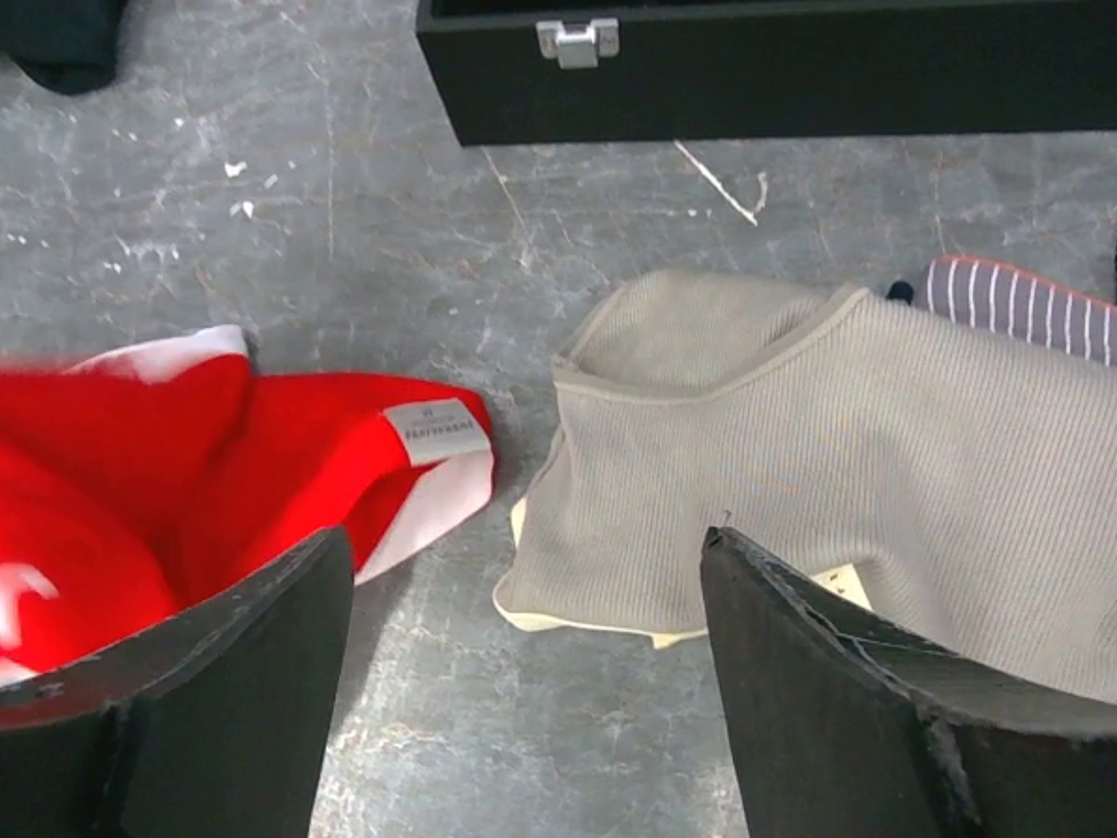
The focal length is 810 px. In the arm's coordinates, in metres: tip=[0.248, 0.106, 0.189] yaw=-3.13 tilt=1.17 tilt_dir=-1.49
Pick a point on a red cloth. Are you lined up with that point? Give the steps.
Red cloth: pixel (72, 497)
Where the gripper would land, going straight down: (590, 606)
Error right in the picture ≈ -0.154 m
Error up in the picture ≈ 0.030 m
Picture right, in the arm's axes = (cos(yaw), sin(yaw)) = (cos(-3.13), sin(-3.13)) = (-1.000, -0.012)
Picture up, in the arm's axes = (-sin(yaw), cos(yaw)) = (0.012, -1.000)
Move = error right × picture right + error up × picture up = -0.154 × (-1.000, -0.012) + 0.030 × (0.012, -1.000) = (0.154, -0.028) m
New position = tip + move = (0.248, 0.106) + (0.154, -0.028) = (0.402, 0.078) m
Distance to move = √(0.154² + (-0.028)²) = 0.157 m
Lined up (within 0.02 m)? 0.157 ≥ 0.02, so no
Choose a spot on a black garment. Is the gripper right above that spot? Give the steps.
Black garment: pixel (55, 36)
Where the gripper would land, going straight down: (590, 606)
Error right in the picture ≈ -0.270 m
Error up in the picture ≈ 0.292 m
Picture right, in the arm's axes = (cos(yaw), sin(yaw)) = (cos(-3.13), sin(-3.13)) = (-1.000, -0.012)
Picture up, in the arm's axes = (-sin(yaw), cos(yaw)) = (0.012, -1.000)
Move = error right × picture right + error up × picture up = -0.270 × (-1.000, -0.012) + 0.292 × (0.012, -1.000) = (0.274, -0.289) m
New position = tip + move = (0.248, 0.106) + (0.274, -0.289) = (0.522, -0.183) m
Distance to move = √(0.274² + (-0.289)²) = 0.398 m
Lined up (within 0.02 m)? 0.398 ≥ 0.02, so no
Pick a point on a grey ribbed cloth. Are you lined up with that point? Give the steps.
Grey ribbed cloth: pixel (1059, 525)
Where the gripper would land, going straight down: (590, 606)
Error right in the picture ≈ 0.139 m
Error up in the picture ≈ 0.018 m
Picture right, in the arm's axes = (cos(yaw), sin(yaw)) = (cos(-3.13), sin(-3.13)) = (-1.000, -0.012)
Picture up, in the arm's axes = (-sin(yaw), cos(yaw)) = (0.012, -1.000)
Move = error right × picture right + error up × picture up = 0.139 × (-1.000, -0.012) + 0.018 × (0.012, -1.000) = (-0.139, -0.020) m
New position = tip + move = (0.248, 0.106) + (-0.139, -0.020) = (0.109, 0.086) m
Distance to move = √((-0.139)² + (-0.020)²) = 0.140 m
Lined up (within 0.02 m)? 0.140 ≥ 0.02, so no
